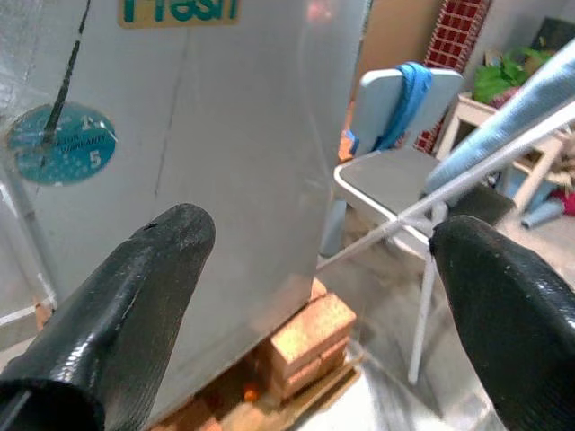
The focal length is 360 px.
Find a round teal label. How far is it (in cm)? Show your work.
Position in the image: (61, 144)
Edges: (59, 117), (66, 184)
Size in pixels = sqrt((66 - 59)^2 + (184 - 117)^2) = 67 px
Actual size ≈ 5.8 cm
Depth = focal length * actual size / size in pixels = 360 * 5.8 / 67 = 31.2 cm
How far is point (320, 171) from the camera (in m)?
0.609
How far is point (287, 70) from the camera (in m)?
0.440
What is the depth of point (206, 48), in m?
0.343
